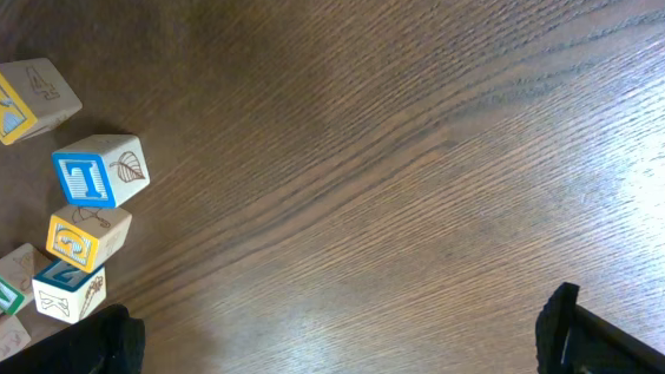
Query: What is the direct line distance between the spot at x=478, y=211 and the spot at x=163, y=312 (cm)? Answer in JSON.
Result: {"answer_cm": 22.2}
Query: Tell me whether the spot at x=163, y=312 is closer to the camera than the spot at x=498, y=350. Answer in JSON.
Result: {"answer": false}
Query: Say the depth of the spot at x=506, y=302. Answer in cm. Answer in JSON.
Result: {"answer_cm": 21.4}
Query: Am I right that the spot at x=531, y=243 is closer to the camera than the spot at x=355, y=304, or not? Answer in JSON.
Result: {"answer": true}
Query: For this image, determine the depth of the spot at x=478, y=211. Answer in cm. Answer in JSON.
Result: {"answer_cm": 19.4}
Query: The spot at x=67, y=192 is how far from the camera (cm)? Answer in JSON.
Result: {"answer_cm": 19.6}
